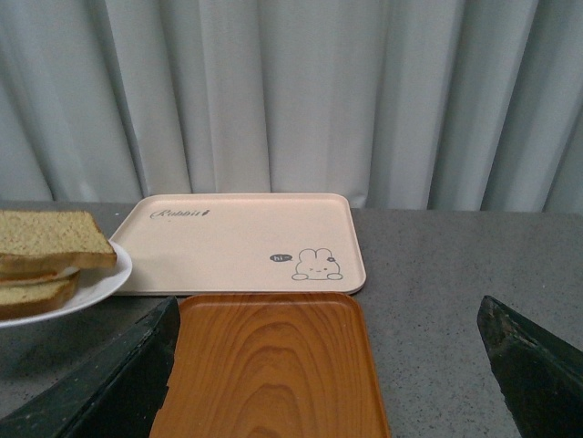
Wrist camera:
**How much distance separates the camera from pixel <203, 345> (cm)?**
39.1 cm or so.

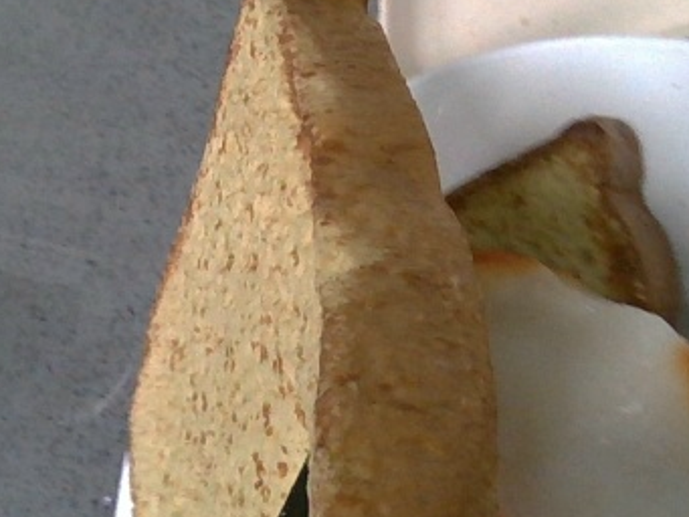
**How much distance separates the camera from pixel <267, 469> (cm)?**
12.3 cm or so.

